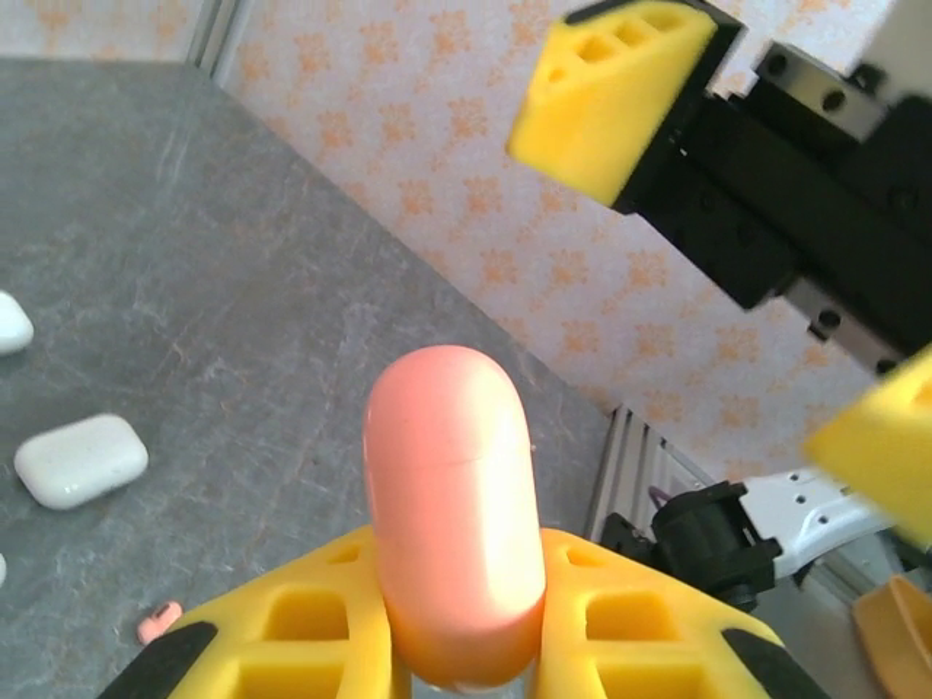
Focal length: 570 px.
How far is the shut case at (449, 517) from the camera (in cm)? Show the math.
Real size: about 2.0 cm
Edges: (373, 526), (537, 507)
Apparent size = sqrt((537 - 373)^2 + (526 - 507)^2) = 165 px
Distance from the camera = focal length * real size / apparent size = 570 * 2.0 / 165 = 6.9 cm
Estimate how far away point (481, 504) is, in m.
0.063
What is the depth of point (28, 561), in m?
0.284
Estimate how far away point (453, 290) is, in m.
0.716
